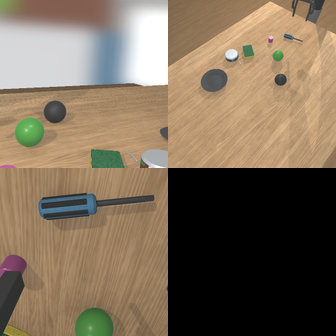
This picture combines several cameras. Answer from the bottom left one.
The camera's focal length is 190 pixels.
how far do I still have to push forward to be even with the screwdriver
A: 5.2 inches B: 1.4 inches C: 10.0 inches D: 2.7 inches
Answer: A
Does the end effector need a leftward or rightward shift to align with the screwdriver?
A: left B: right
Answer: A
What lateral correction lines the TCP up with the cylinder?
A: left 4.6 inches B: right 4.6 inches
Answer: A
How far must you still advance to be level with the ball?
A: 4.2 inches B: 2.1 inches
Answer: A
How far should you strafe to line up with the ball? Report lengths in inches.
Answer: Left 0.2 inches
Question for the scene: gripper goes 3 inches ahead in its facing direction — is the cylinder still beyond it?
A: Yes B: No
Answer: A
